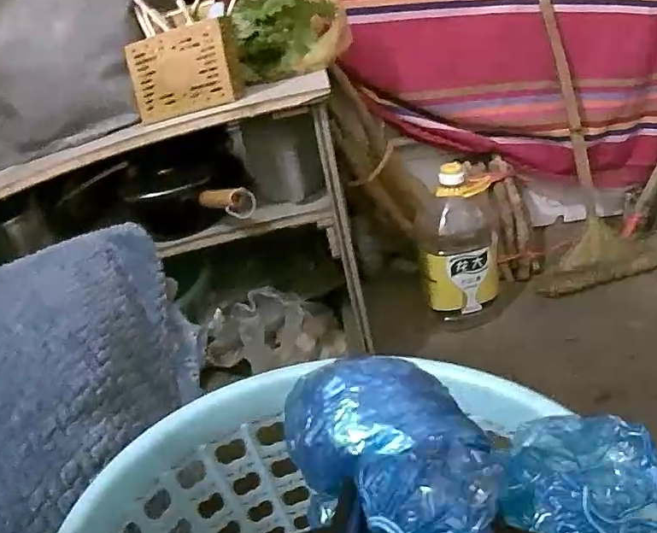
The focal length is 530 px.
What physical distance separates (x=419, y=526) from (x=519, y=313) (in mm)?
1048

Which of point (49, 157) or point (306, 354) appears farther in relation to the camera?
point (306, 354)

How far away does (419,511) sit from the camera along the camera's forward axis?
0.299 ft

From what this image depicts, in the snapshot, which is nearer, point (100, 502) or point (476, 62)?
point (100, 502)

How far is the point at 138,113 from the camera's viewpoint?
0.79 meters

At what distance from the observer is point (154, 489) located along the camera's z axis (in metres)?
0.22

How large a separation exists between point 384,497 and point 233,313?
0.91 metres

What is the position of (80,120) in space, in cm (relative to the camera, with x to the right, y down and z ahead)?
(-41.9, -25.6, 79.2)

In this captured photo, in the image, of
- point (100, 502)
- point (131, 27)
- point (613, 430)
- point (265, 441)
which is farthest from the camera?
point (131, 27)

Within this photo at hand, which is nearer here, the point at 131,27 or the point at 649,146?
the point at 131,27

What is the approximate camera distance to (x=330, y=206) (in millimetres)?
806

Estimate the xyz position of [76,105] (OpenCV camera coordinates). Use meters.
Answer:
(-0.422, -0.277, 0.776)

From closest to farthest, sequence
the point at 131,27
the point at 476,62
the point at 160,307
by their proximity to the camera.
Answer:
the point at 160,307
the point at 131,27
the point at 476,62

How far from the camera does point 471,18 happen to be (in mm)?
1054

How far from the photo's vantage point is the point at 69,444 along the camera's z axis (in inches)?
9.92

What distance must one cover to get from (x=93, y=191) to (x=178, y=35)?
1.427 ft

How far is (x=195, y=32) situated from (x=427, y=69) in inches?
23.21

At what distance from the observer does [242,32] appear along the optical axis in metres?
0.80

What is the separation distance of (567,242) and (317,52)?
2.433ft

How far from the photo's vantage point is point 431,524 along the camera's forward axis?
0.293ft

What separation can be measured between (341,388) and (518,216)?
111.7cm

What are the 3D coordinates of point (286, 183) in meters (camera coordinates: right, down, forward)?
(-0.068, -0.132, 0.825)

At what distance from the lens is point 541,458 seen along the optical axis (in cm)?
11.4
